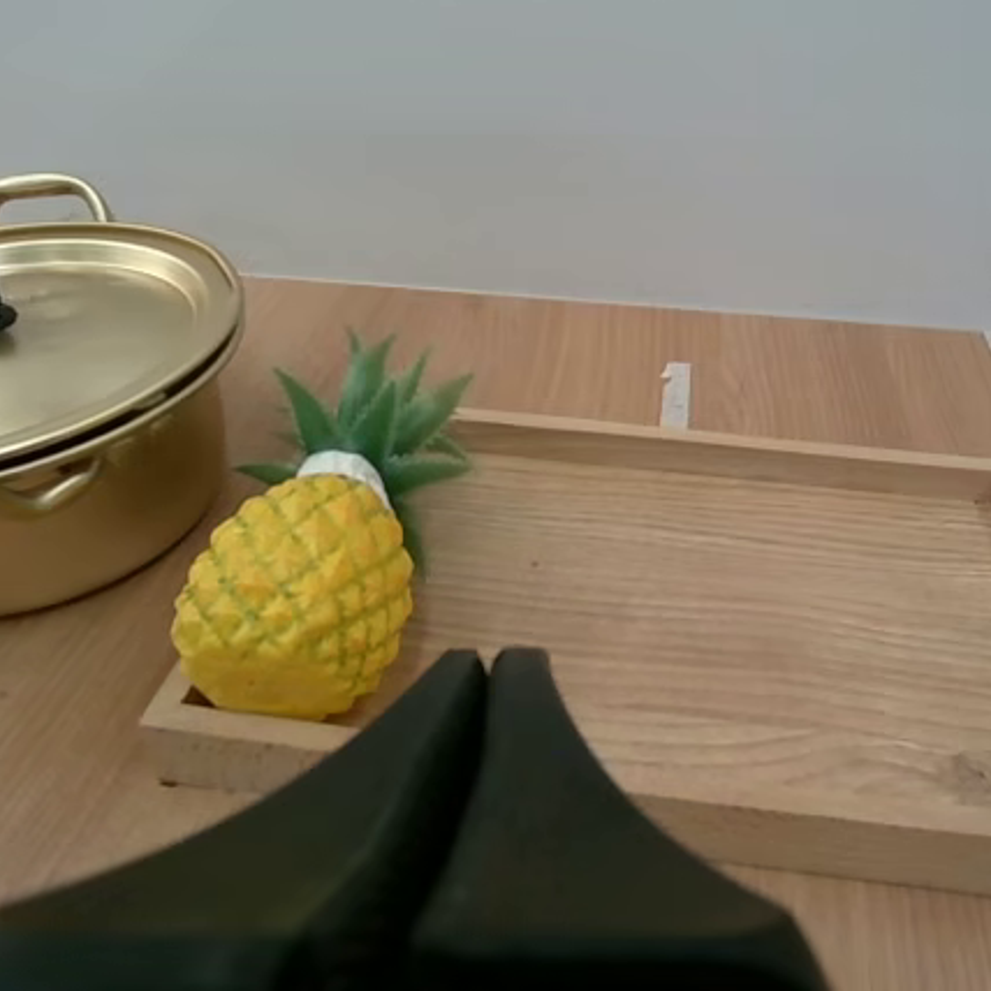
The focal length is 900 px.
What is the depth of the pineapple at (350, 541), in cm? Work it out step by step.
Actual size ≈ 4.7 cm
Edges: (250, 499), (412, 568)
Size in the image = sqrt((412 - 250)^2 + (568 - 499)^2) = 176 px
Depth = focal length * actual size / size in the image = 900 * 4.7 / 176 = 24.0 cm
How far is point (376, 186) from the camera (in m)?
0.467
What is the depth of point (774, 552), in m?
0.316
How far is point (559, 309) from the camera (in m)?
0.481
